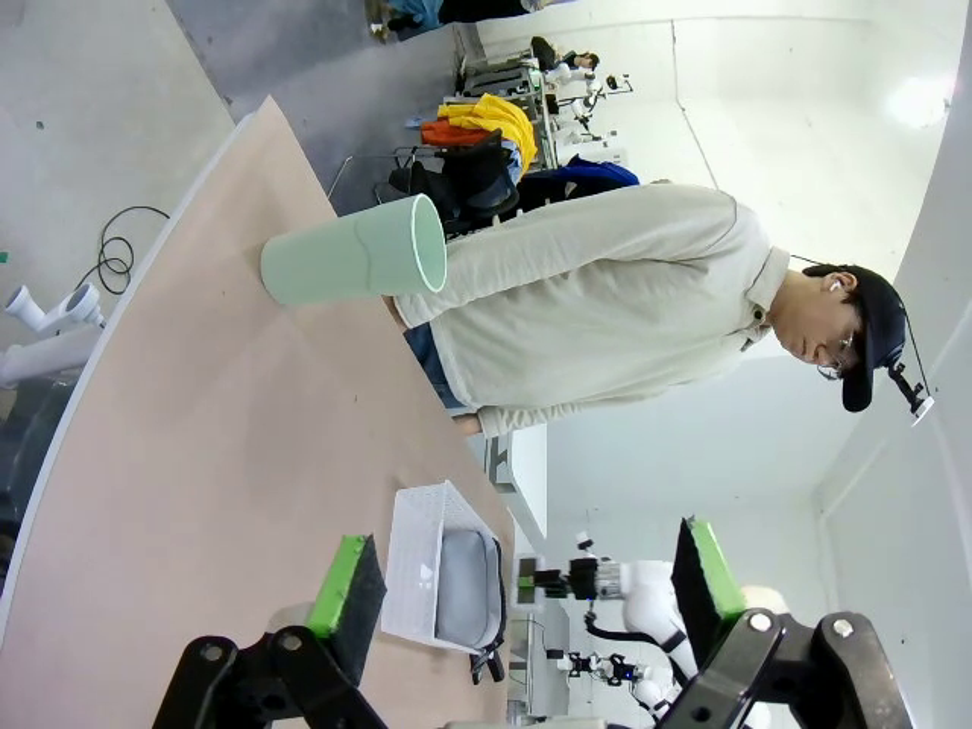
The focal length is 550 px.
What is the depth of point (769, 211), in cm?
374.8
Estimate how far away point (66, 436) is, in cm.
26.3
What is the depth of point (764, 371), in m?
2.613
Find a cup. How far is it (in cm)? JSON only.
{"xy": [353, 252], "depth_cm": 44.3}
